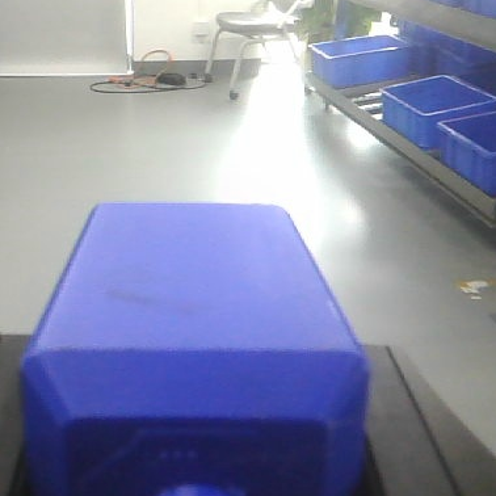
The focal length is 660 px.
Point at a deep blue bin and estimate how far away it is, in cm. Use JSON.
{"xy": [194, 368], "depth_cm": 8.1}
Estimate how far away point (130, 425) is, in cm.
7.5
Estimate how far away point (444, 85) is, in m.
2.810
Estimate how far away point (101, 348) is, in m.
0.083
